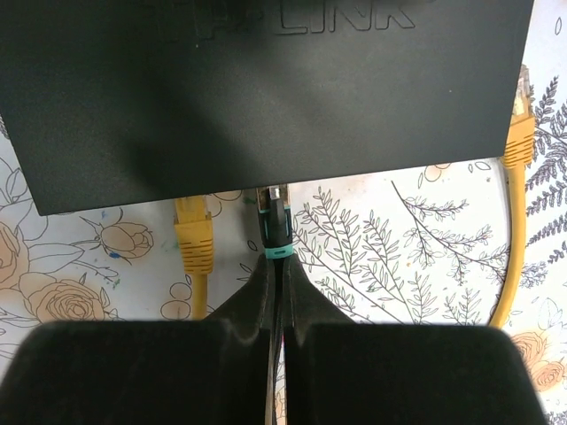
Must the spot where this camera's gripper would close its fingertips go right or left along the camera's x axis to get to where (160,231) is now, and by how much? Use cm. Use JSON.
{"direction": "left", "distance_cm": 4.7}

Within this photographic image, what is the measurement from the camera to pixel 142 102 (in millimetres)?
94

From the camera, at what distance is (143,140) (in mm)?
98

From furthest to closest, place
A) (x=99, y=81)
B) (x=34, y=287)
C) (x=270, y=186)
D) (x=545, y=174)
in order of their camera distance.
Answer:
(x=545, y=174) → (x=34, y=287) → (x=270, y=186) → (x=99, y=81)

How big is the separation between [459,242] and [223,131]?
0.132 m

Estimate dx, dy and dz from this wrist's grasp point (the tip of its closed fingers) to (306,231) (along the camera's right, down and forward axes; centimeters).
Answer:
(1.1, -1.3, 0.3)

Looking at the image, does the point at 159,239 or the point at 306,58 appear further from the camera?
the point at 159,239

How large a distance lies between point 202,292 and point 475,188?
0.435ft

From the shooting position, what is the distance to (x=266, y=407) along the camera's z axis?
7.1 cm

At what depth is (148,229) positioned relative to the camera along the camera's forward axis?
13.7cm

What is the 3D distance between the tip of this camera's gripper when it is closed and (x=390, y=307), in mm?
70

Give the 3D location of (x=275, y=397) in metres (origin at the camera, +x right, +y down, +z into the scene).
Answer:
(-0.002, 0.047, 0.089)

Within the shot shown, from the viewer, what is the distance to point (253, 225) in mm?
145

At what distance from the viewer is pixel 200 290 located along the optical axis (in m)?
0.144

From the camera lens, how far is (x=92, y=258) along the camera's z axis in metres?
0.136

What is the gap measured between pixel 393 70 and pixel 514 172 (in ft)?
0.299

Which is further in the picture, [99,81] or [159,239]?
[159,239]

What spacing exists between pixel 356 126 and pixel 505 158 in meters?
0.085

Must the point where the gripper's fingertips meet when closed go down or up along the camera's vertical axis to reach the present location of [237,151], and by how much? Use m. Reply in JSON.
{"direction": "up", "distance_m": 0.039}

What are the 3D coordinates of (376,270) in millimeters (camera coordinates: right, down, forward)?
(45, 26, 168)

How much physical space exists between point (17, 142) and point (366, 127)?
0.330 feet

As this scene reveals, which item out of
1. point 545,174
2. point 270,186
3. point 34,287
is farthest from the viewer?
point 545,174

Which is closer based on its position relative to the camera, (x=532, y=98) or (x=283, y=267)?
(x=283, y=267)

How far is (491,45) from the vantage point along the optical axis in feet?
0.351

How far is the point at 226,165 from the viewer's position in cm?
10.6

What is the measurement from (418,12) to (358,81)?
0.025m

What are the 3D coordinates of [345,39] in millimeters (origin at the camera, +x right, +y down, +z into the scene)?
(18, -51, 99)
